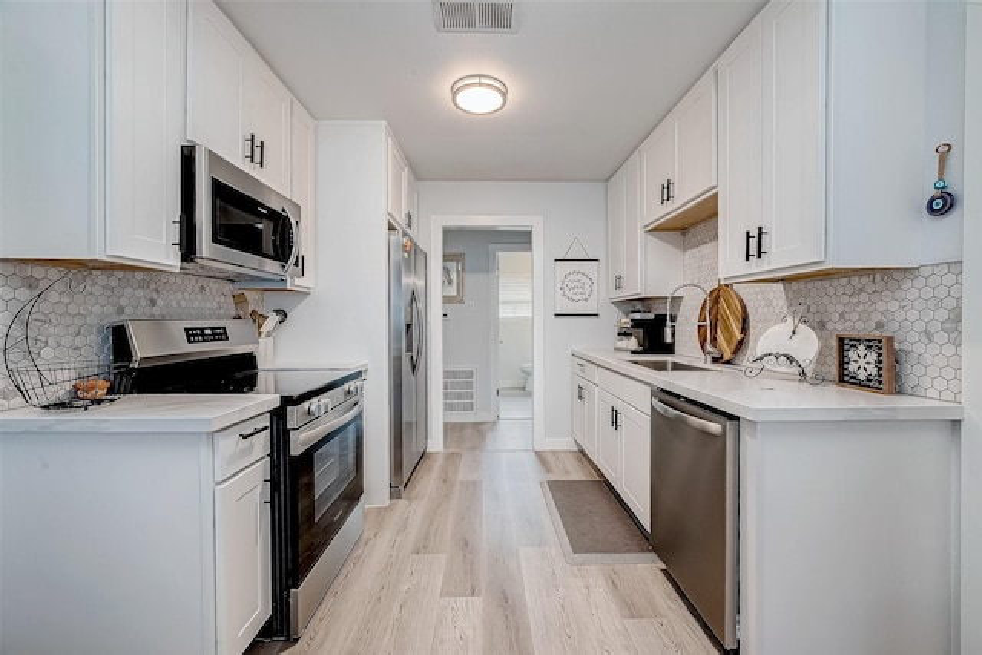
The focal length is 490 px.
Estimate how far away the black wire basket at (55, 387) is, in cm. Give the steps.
Opposite edges: (9, 381), (113, 373)
True size ≈ 32.8 cm
Apparent size = √((113 - 9)² + (381 - 373)²) = 104 px
Depth = focal length × true size / apparent size = 490 × 32.8 / 104 = 154.5 cm
